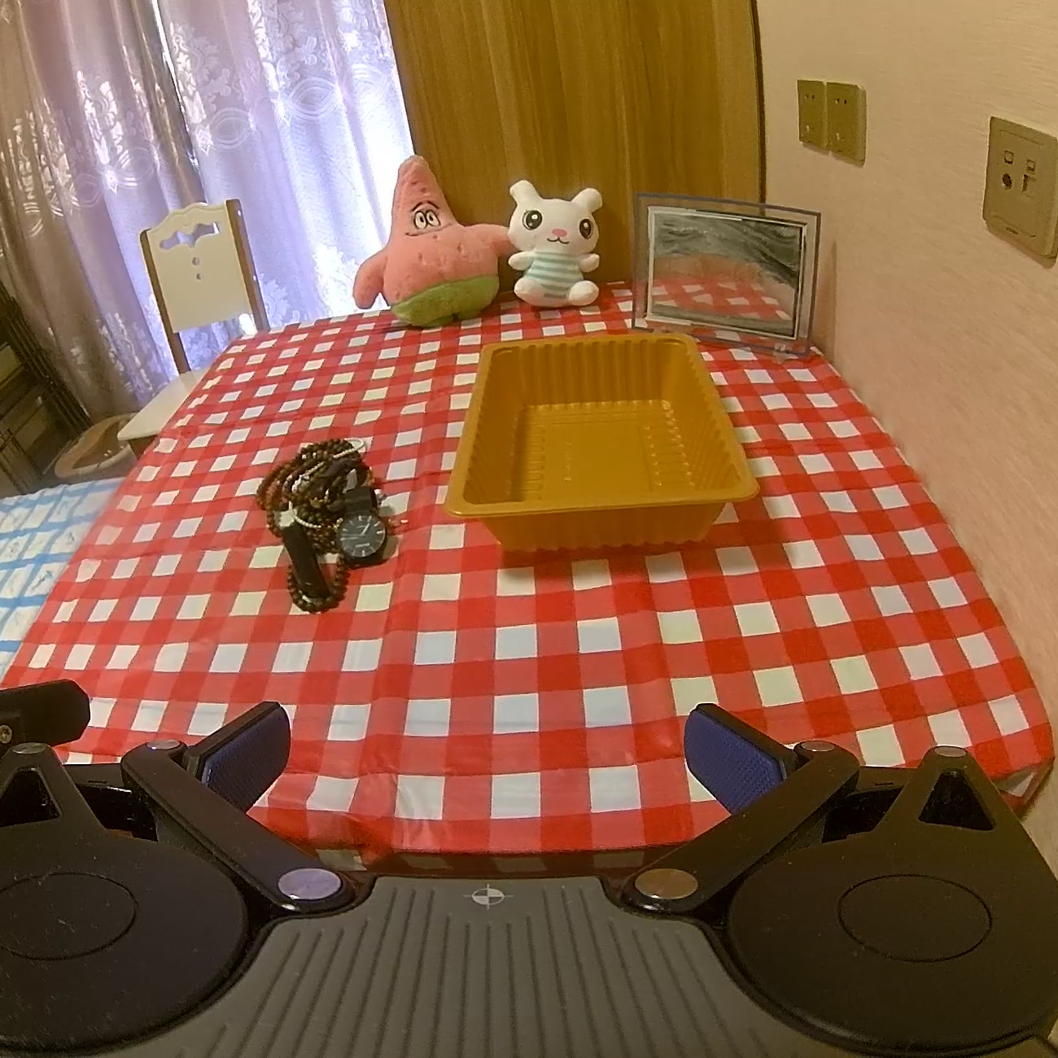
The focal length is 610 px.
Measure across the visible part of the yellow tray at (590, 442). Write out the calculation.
Actual size ≈ 20.7 cm
Opposite edges: (457, 450), (734, 434)
Size in the image = √((734 - 457)² + (450 - 434)²) = 277 px
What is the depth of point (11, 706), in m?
0.125
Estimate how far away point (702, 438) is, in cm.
45.9
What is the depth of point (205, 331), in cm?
165.3
